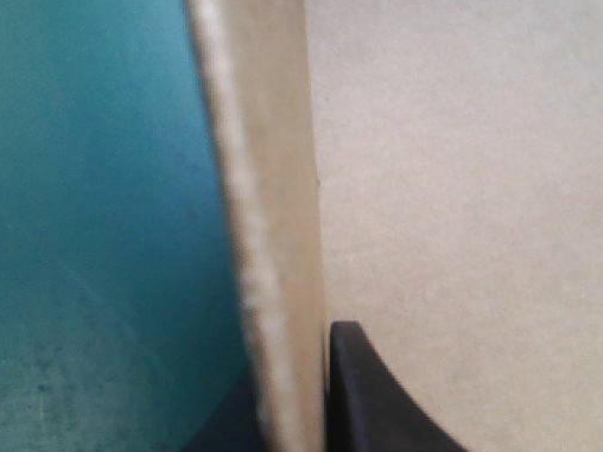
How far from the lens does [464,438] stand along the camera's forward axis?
0.21 meters

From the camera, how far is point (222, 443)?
7.7 centimetres

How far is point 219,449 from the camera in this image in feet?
0.25

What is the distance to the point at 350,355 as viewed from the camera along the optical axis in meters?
0.10

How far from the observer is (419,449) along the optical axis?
0.241 feet

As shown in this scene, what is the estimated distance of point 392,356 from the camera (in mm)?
207

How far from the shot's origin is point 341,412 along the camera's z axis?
0.298ft

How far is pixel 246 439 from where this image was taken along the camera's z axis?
3.07 inches

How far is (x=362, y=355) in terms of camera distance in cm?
10.1

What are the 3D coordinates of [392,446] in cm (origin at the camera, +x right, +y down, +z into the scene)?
(1.1, 2.8, 7.4)

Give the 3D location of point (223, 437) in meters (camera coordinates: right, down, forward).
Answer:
(-0.010, 0.028, 0.079)
